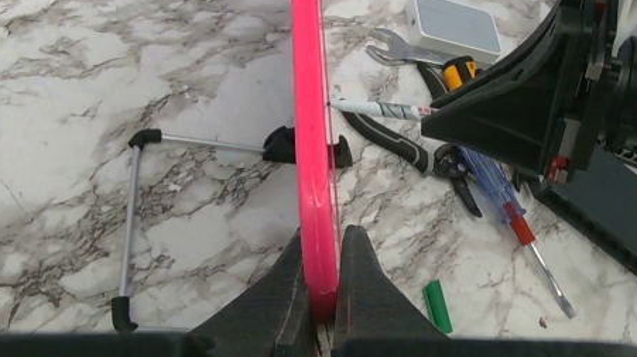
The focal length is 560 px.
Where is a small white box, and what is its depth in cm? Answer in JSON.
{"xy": [445, 27], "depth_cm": 59.5}
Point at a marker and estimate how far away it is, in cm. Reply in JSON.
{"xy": [345, 105], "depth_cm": 49.9}
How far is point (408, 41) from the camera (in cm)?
59.0
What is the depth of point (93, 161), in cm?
39.4
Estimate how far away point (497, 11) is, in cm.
68.9
